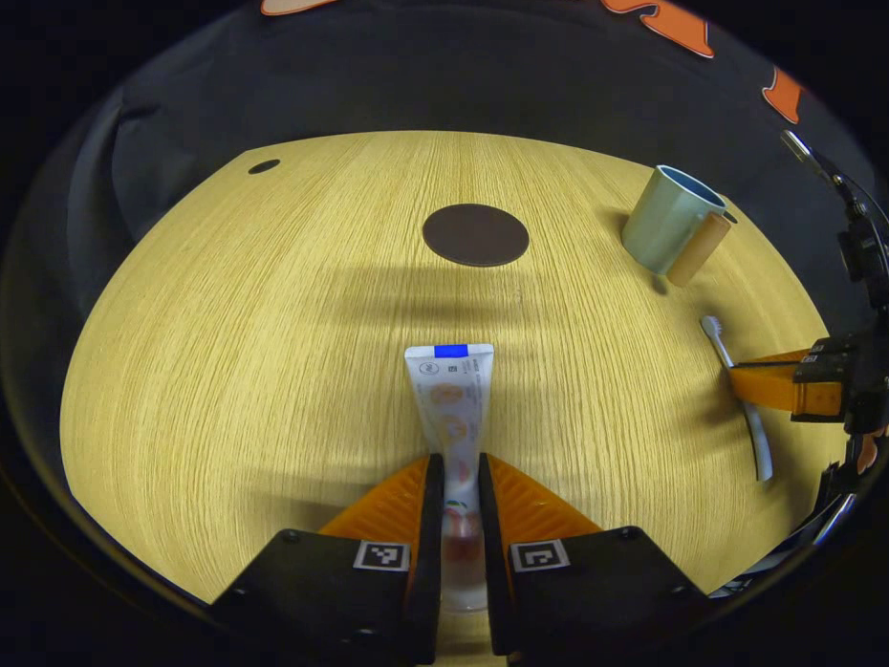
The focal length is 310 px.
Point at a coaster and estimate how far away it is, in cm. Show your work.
Location: (475, 235)
Edge pixels: (422, 235), (529, 235)
Size in pixels = 529 − 422 = 107 px
Actual size ≈ 9.8 cm
Distance = focal length × actual size / size in pixels = 310 × 9.8 / 107 = 28.4 cm
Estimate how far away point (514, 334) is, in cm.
20.5
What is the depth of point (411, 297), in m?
0.218
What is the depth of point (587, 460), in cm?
15.7
